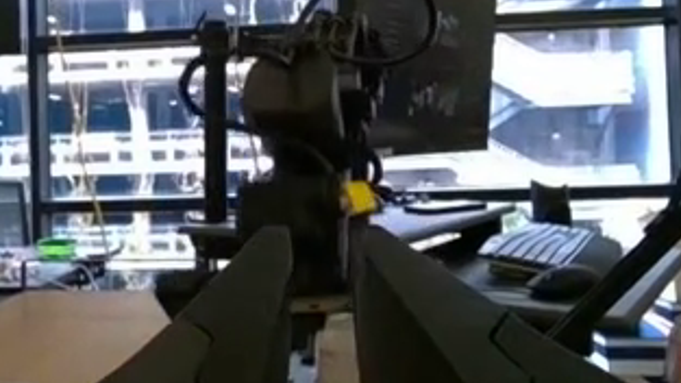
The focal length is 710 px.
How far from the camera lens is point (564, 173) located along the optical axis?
11.691ft

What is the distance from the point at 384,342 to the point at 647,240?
720 millimetres

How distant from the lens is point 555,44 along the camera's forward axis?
3.509 metres

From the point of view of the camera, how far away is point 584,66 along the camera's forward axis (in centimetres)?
352.7

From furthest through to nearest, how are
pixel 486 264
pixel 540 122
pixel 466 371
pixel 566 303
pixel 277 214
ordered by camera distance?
pixel 540 122 → pixel 486 264 → pixel 566 303 → pixel 277 214 → pixel 466 371

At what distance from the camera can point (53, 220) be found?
3.299 meters

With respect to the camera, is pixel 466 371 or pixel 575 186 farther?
pixel 575 186

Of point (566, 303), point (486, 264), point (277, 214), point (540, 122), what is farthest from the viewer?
point (540, 122)

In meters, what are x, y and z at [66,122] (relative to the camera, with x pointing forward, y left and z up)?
(3.277, 1.334, 0.330)

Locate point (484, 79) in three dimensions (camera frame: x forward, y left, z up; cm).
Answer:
(146.8, -28.7, 23.1)

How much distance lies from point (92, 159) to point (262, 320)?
344.9cm

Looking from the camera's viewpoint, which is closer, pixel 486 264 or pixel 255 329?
pixel 255 329

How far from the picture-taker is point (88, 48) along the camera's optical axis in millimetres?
3260

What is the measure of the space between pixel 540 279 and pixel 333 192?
70.3cm

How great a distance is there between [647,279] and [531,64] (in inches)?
112.30

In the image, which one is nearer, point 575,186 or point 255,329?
point 255,329

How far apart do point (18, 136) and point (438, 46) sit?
8.554 feet

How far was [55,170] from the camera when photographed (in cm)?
328.6

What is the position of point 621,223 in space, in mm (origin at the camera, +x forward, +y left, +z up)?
(3555, -1314, -139)

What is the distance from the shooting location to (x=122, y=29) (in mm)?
3275

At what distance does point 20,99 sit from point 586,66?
274.4 cm

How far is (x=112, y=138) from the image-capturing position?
3.307 m

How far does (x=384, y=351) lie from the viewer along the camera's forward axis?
3.47 inches
